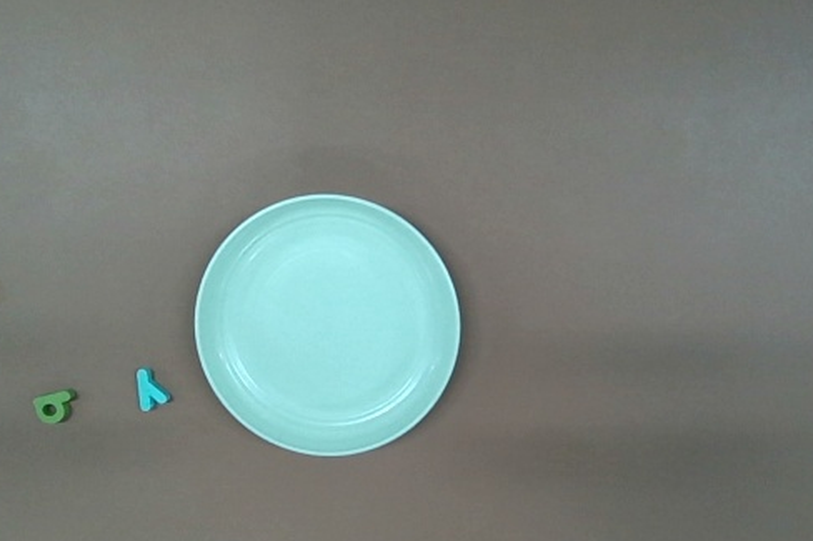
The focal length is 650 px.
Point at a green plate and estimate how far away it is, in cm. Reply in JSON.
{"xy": [329, 313], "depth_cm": 50.0}
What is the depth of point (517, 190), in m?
0.48
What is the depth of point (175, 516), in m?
0.55
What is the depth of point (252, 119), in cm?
47.6
